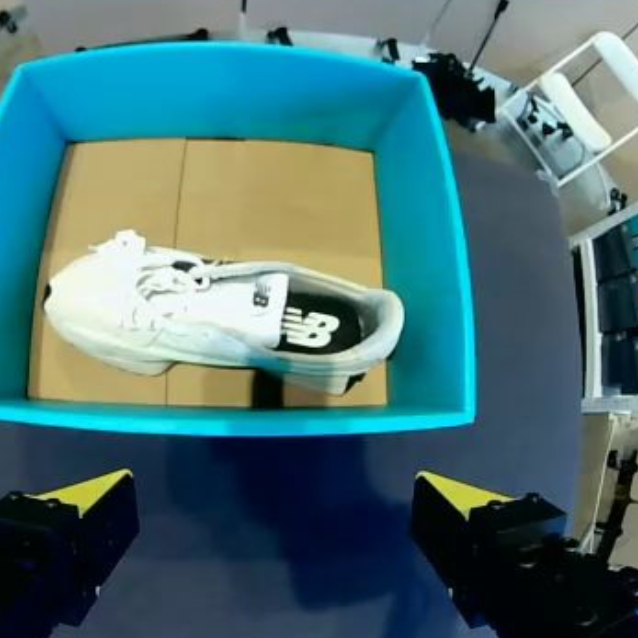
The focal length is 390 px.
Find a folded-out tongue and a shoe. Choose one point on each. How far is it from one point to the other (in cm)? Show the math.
Folded-out tongue: at (247, 307), depth ≈ 25.7 cm
Shoe: at (142, 307), depth ≈ 26.5 cm
Offset in the image plane ≈ 7.6 cm
Depth offset = 26.5 − 25.7 = 0.8 cm
Straight-line distance = √(offset in the image plane² + depth offset²) = √(7.6² + 0.8²) = 7.6 cm
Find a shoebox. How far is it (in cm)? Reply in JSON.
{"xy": [219, 111], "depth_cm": 33.5}
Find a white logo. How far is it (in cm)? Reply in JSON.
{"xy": [313, 328], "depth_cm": 32.1}
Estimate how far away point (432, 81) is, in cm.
134.4
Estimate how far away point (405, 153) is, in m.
0.32
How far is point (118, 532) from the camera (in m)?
0.09
